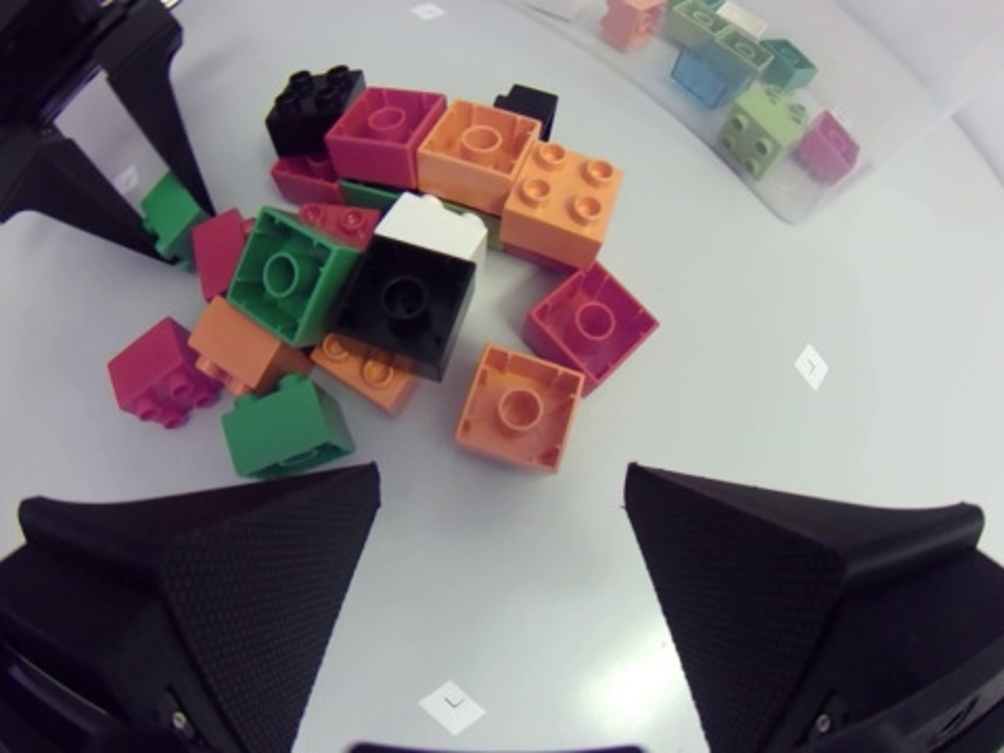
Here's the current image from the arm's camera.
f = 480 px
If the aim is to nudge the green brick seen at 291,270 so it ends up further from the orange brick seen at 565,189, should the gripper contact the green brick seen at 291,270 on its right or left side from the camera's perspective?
Right
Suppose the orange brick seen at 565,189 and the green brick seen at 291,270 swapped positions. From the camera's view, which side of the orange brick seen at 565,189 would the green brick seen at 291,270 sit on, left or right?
Right
